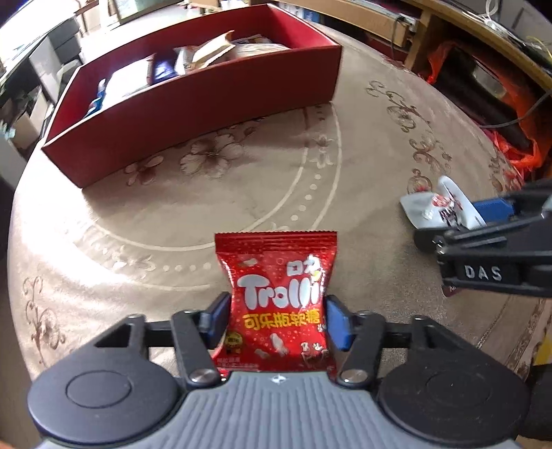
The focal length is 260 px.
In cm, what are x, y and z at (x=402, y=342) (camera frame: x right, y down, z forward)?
(4.9, 4.0, 8.8)

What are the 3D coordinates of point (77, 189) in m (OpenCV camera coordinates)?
(-0.206, -0.052, 0.198)

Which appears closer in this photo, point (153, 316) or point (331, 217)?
point (153, 316)

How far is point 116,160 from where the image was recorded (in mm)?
193

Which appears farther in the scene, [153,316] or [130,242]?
[130,242]

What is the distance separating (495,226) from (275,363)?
0.437ft

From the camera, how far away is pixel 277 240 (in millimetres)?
156

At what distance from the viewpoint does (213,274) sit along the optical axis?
0.553 feet

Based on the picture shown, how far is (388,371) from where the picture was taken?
14.2 centimetres

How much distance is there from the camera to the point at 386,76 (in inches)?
10.41

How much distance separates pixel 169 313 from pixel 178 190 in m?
0.097

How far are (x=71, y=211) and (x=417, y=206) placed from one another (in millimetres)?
311

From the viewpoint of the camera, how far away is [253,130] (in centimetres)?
21.9

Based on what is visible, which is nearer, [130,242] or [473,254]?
[473,254]

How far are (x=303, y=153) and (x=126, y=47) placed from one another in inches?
11.06

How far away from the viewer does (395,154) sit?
21.1 centimetres

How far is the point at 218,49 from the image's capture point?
0.196m
